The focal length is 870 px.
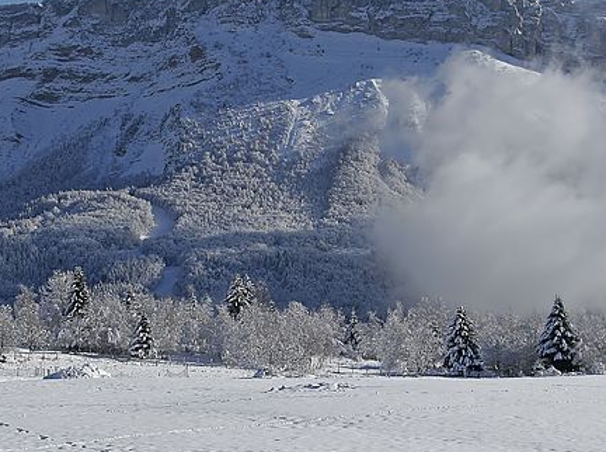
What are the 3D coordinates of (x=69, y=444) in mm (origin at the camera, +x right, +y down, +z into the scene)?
(-7063, 6628, 26108)

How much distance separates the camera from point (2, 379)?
6628 centimetres

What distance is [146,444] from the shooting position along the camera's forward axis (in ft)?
85.1

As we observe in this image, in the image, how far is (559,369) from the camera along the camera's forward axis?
7518 cm

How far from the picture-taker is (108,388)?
55.6 m

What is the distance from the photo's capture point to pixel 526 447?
2491 centimetres

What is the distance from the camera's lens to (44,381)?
62.6 meters

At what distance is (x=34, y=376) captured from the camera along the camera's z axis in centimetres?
7011

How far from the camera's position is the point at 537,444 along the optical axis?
1000 inches

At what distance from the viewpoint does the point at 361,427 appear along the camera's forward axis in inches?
1190
